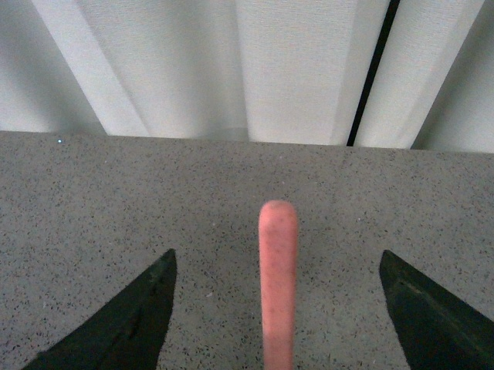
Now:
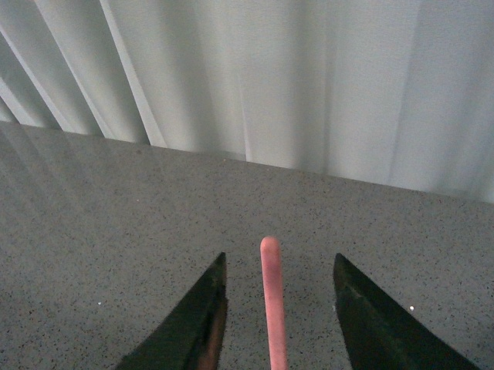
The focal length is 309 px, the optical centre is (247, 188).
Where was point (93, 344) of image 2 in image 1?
out of view
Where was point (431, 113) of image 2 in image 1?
[140, 48]
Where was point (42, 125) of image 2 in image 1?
out of view
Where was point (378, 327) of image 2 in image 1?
on the gripper
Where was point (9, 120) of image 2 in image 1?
out of view
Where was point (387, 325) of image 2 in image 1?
on the gripper
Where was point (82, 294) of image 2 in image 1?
out of view
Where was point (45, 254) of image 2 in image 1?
out of view
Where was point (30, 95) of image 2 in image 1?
out of view
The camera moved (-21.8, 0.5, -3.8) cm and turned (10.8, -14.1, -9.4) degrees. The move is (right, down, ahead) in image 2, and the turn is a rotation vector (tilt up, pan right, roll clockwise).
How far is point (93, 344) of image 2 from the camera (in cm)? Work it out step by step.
In image 1: out of view, so can't triangulate
Depth by eye ≈ 31.6 cm
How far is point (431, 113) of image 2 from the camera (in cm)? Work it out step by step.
In image 1: (140, 48)
Lens distortion: small
With the camera's turn undone = (140, 48) rotated by (-10.8, 14.1, 9.4) degrees = (241, 110)
Parallax in x = 241 - 431 = -190 px
Pixels from centre = 241 - 247 = -6 px
Depth = (focal length * move right - pixels from centre * move ahead) / parallax = (309 * (-21.8) - (-6) * (-3.8)) / (-190) = (-6736.2 - 22.8) / (-190) = -6759 / (-190) = 35.6 cm
